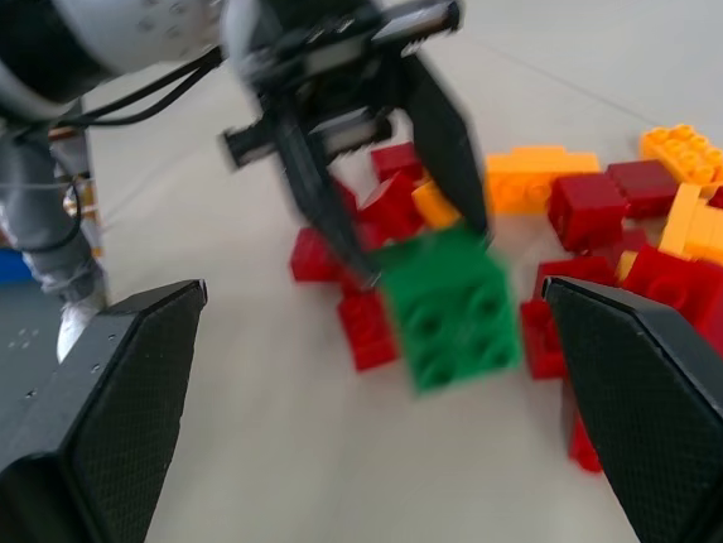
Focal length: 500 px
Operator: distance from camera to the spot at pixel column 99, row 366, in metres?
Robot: Around 0.065 metres.
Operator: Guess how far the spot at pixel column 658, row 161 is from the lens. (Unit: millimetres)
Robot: 297 millimetres, roughly.
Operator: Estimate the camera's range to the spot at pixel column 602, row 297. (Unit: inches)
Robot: Roughly 3.4 inches.
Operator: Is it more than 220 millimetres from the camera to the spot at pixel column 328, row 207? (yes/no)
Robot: no
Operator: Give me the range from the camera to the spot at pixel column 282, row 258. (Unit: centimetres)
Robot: Roughly 30.1 centimetres from the viewpoint.
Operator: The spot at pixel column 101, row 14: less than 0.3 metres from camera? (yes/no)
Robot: yes
